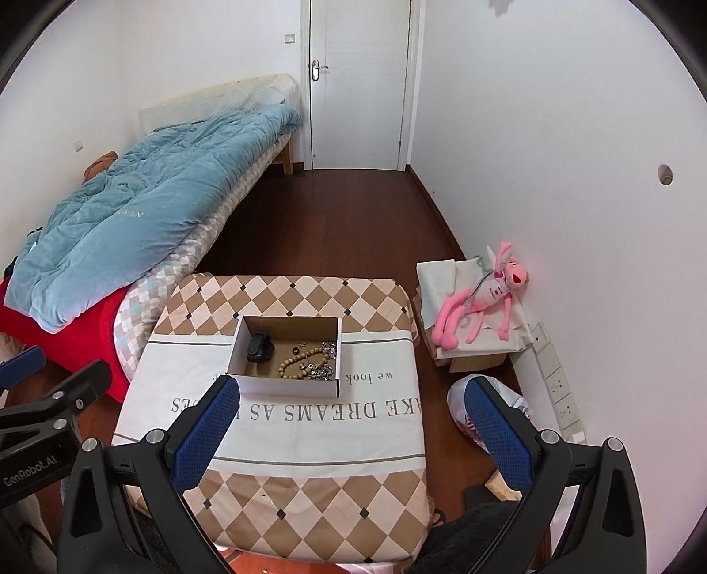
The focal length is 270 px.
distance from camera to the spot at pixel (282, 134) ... 1.57 m
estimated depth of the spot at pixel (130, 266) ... 0.52 m
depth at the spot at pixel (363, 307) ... 0.57 m
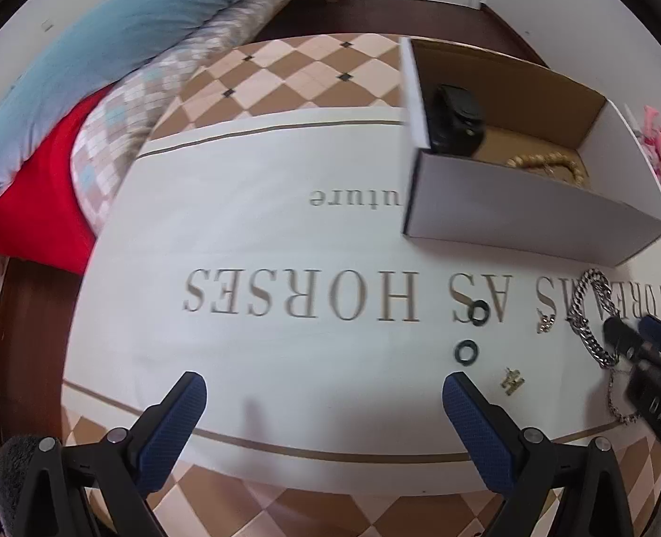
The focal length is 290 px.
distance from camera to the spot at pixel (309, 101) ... 0.22 m
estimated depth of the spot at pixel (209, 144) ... 0.22 m
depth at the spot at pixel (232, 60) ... 0.28 m
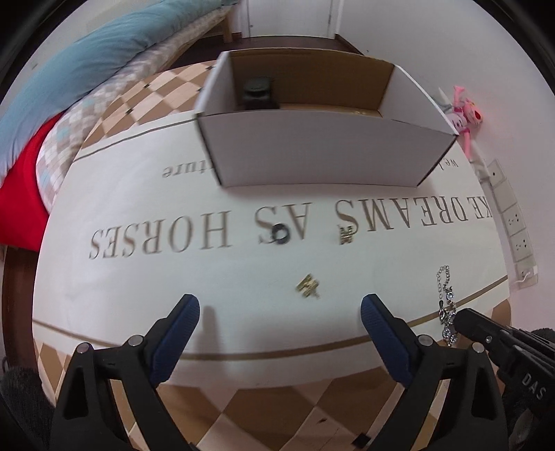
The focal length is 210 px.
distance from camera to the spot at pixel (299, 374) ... 0.11 m
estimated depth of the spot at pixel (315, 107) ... 0.20 m
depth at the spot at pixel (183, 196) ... 0.16 m
